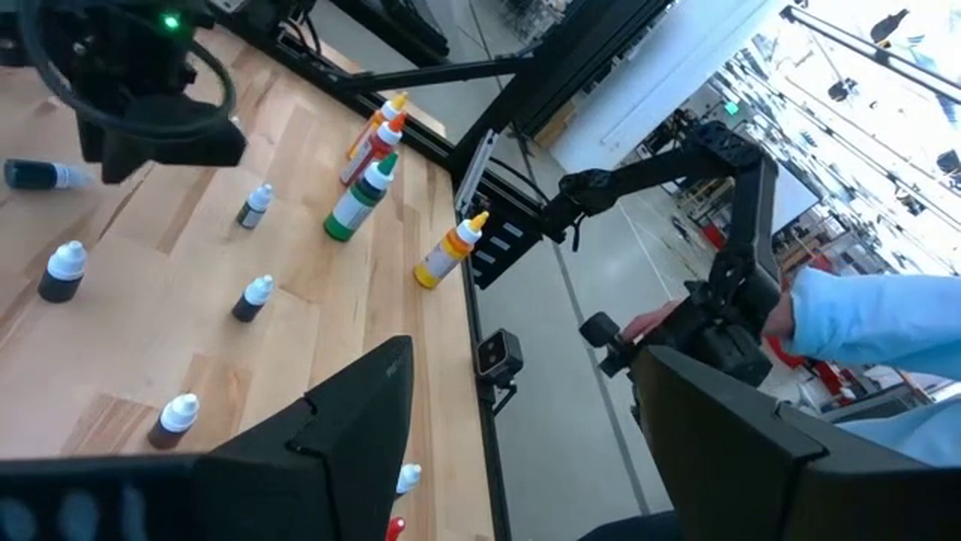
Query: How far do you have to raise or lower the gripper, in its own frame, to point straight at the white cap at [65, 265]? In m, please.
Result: The up/down offset of the white cap at [65, 265] from the tool axis, in gripper coordinates, is 0.038 m down.
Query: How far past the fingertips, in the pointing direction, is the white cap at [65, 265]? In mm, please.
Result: Roughly 177 mm ahead of the tips.
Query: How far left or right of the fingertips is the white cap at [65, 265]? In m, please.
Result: Roughly 0.263 m to the left for the white cap at [65, 265].
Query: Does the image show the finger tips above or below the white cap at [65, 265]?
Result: The finger tips appear below the white cap at [65, 265] in the image.
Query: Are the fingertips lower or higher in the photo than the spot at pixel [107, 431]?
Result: In the photo, the fingertips appear higher than the spot at pixel [107, 431].
